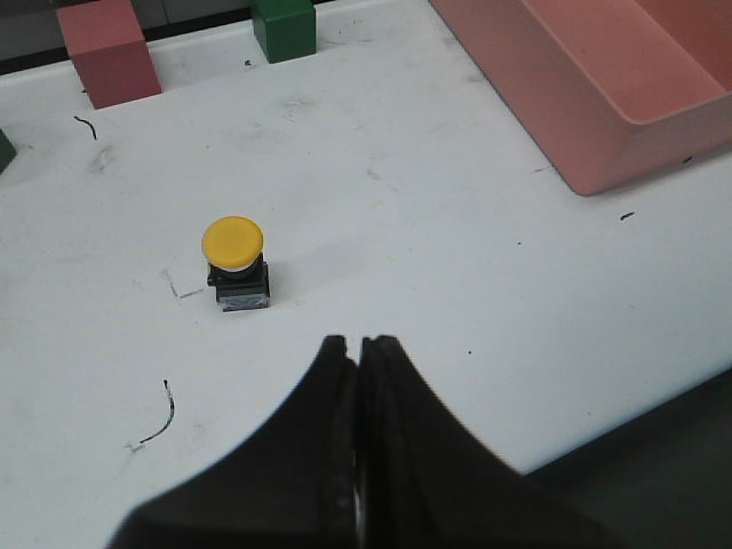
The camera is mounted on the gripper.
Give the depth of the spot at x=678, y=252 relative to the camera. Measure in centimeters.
46.1 centimeters

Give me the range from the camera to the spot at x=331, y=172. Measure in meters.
0.480 meters

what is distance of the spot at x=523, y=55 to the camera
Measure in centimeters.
47.8 centimeters

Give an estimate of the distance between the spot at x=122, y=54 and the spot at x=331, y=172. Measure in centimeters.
19.3 centimeters

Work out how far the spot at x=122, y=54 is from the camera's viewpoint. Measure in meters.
0.461 meters

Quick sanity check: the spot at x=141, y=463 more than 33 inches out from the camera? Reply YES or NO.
NO

